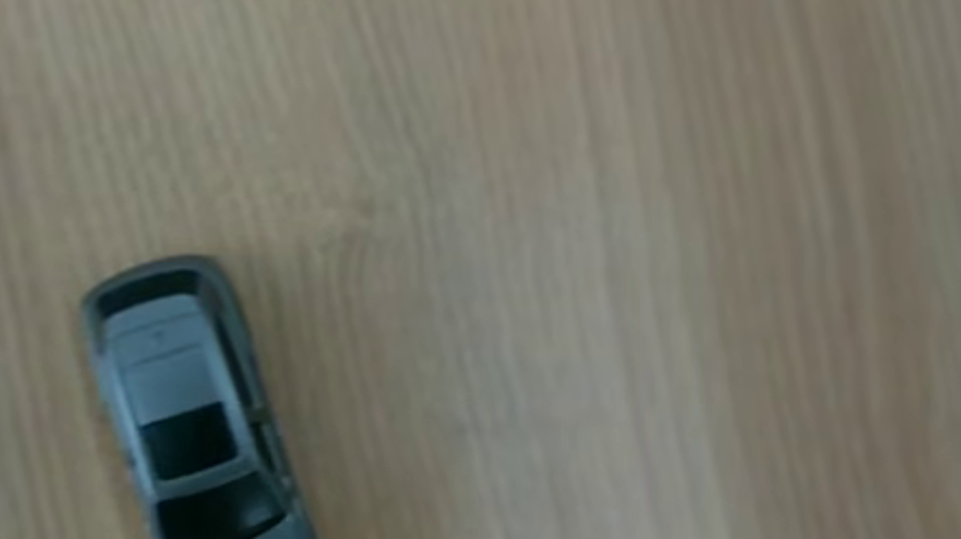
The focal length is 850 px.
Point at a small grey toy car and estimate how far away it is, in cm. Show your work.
Position in the image: (197, 444)
Edges: (132, 470), (275, 423)
Size in pixels = √((275 - 132)² + (470 - 423)²) = 151 px
Physical size ≈ 2.4 cm
Distance from the camera = focal length × physical size / size in pixels = 850 × 2.4 / 151 = 13.5 cm
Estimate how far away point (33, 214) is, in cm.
15.4
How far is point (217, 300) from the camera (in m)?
0.143
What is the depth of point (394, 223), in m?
0.168
